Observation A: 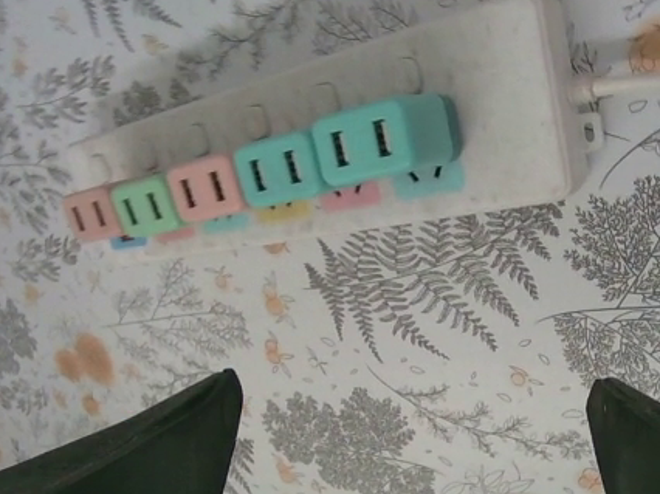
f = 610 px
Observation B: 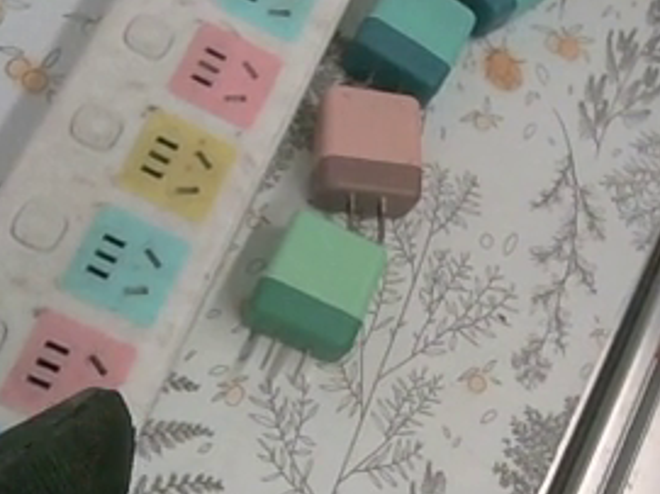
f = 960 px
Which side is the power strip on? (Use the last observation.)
left
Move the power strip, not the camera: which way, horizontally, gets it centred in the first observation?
left
